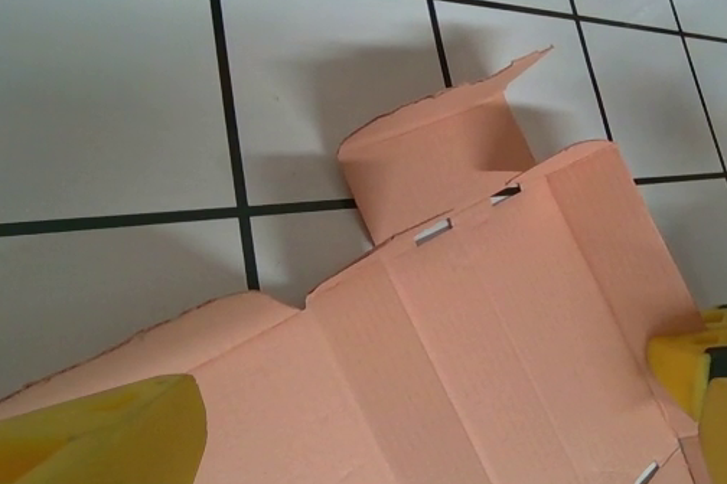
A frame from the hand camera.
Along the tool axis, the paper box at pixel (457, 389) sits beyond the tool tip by ten centimetres.
